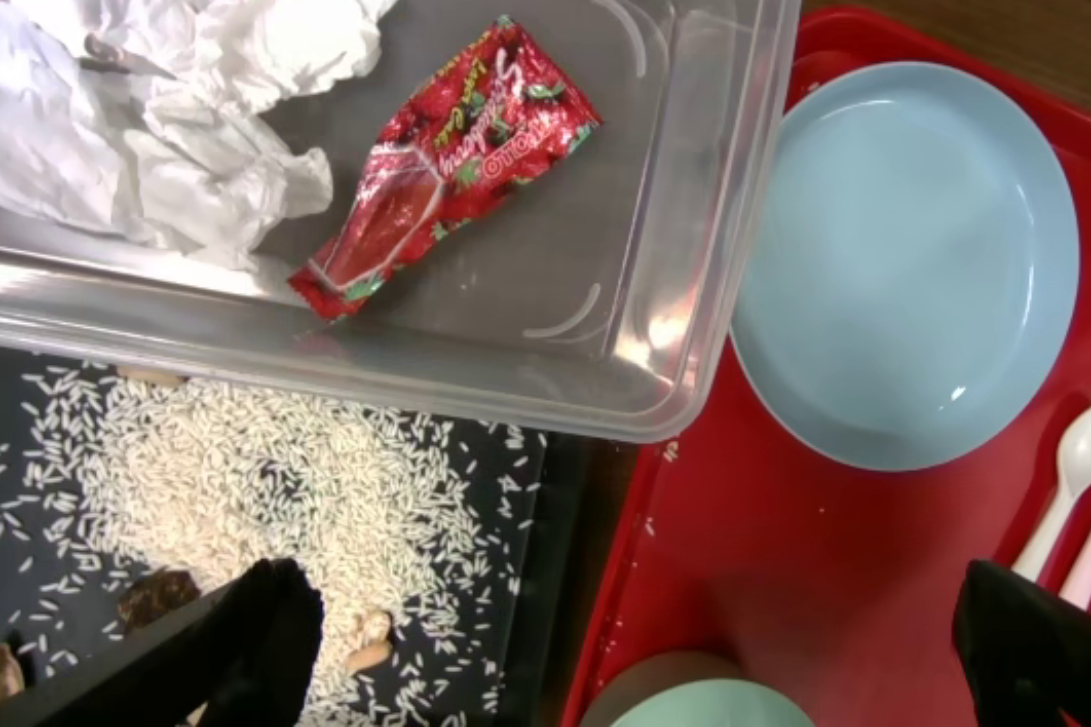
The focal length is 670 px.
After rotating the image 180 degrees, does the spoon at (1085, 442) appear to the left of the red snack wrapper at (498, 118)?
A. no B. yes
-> B
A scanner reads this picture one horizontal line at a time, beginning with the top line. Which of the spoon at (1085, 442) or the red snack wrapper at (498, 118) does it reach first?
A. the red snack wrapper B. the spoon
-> A
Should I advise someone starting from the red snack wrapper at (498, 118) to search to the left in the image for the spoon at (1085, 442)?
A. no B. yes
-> A
